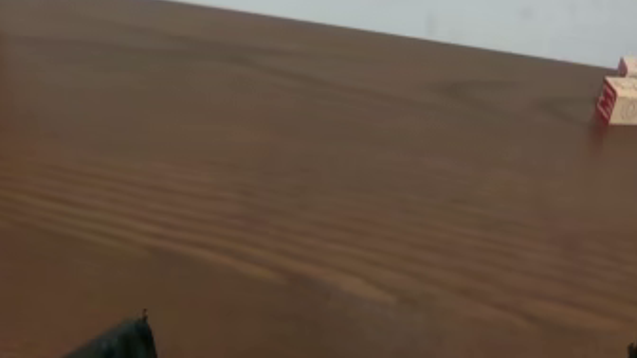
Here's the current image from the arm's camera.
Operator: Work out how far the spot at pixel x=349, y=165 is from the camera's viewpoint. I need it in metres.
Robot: 0.422 m
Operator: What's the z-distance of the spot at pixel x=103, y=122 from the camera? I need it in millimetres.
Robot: 457 mm
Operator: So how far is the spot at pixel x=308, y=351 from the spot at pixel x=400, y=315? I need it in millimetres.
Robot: 51 mm
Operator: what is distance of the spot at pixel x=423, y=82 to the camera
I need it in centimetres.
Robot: 52.5 cm
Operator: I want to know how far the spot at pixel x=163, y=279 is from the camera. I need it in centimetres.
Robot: 33.4 cm
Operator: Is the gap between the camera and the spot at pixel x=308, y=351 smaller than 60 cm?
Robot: Yes
